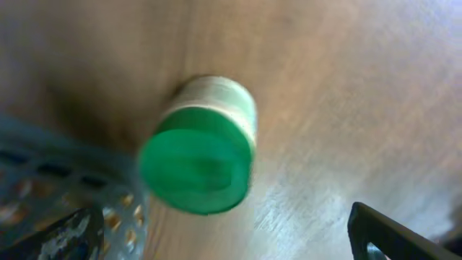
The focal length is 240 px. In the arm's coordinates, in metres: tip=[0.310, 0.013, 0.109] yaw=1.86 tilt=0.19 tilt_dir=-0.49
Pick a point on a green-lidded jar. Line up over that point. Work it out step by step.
Green-lidded jar: at (198, 152)
Going straight down, the gripper lands at: (237, 159)
Gap right in the picture ≈ -0.021 m
Gap up in the picture ≈ 0.003 m
Picture right, in the arm's axes = (cos(yaw), sin(yaw)) = (cos(1.86), sin(1.86)) = (-0.285, 0.958)
Picture up, in the arm's axes = (-sin(yaw), cos(yaw)) = (-0.958, -0.285)
Move = gap right * picture right + gap up * picture up = -0.021 * (-0.285, 0.958) + 0.003 * (-0.958, -0.285) = (0.003, -0.021) m
New position = tip + move = (0.310, 0.013) + (0.003, -0.021) = (0.313, -0.008) m
Length of the move = sqrt(0.003^2 + (-0.021)^2) = 0.021 m
Already lined up (within 0.02 m)? 0.021 >= 0.02, so no
